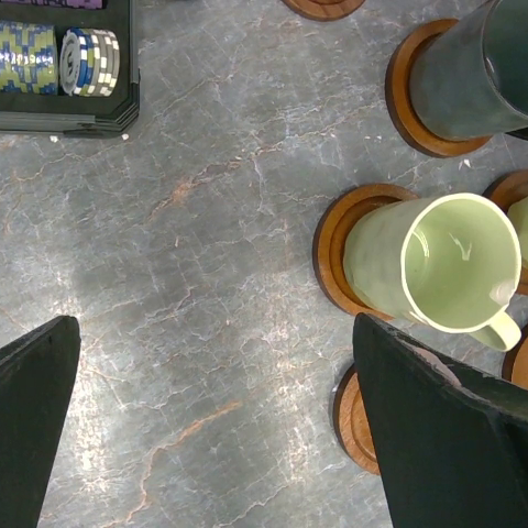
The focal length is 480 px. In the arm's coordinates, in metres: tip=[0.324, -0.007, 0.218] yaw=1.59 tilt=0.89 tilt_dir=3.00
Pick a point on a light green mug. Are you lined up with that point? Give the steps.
Light green mug: pixel (430, 263)
Where the gripper would land if lowered vertically: (163, 287)
Gap right in the picture ≈ 0.207 m
Gap up in the picture ≈ 0.016 m
Picture right, in the arm's axes = (cos(yaw), sin(yaw)) = (cos(1.59), sin(1.59)) = (-0.019, 1.000)
Picture up, in the arm's axes = (-sin(yaw), cos(yaw)) = (-1.000, -0.019)
Move = gap right × picture right + gap up × picture up = 0.207 × (-0.019, 1.000) + 0.016 × (-1.000, -0.019) = (-0.020, 0.207) m
Goal = tip + move = (0.324, -0.007) + (-0.020, 0.207) = (0.304, 0.200) m
Length of the move = √((-0.020)² + 0.207²) = 0.208 m
Lined up (within 0.02 m)? 0.208 ≥ 0.02, so no
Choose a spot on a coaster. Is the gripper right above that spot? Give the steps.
Coaster: pixel (375, 195)
Where the gripper would land if lowered vertically: (163, 287)
Gap right in the picture ≈ 0.165 m
Gap up in the picture ≈ 0.070 m
Picture right, in the arm's axes = (cos(yaw), sin(yaw)) = (cos(1.59), sin(1.59)) = (-0.019, 1.000)
Picture up, in the arm's axes = (-sin(yaw), cos(yaw)) = (-1.000, -0.019)
Move = gap right × picture right + gap up × picture up = 0.165 × (-0.019, 1.000) + 0.070 × (-1.000, -0.019) = (-0.073, 0.164) m
Goal = tip + move = (0.324, -0.007) + (-0.073, 0.164) = (0.251, 0.157) m
Length of the move = √((-0.073)² + 0.164²) = 0.180 m
Lined up (within 0.02 m)? 0.180 ≥ 0.02, so no
